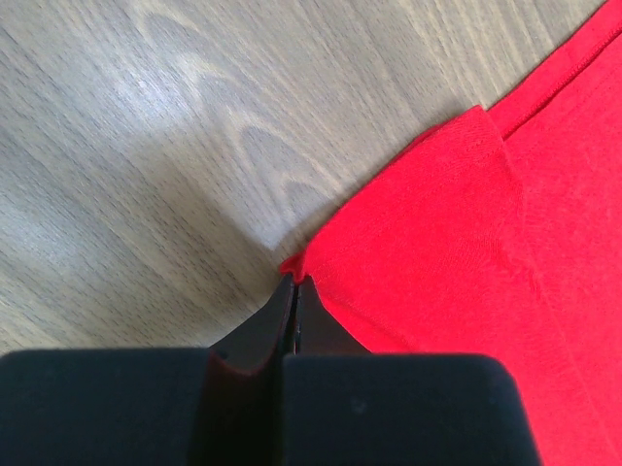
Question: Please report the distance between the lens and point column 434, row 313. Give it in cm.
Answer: Its depth is about 18.5 centimeters.

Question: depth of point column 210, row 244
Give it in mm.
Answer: Around 140 millimeters.

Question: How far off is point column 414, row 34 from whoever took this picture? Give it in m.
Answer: I'd say 0.152 meters.

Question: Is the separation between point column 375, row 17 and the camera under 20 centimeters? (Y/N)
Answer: Y

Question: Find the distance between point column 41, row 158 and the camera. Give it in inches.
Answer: 4.6 inches or so.

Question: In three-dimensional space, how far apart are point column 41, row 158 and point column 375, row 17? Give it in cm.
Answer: 12.7 centimeters

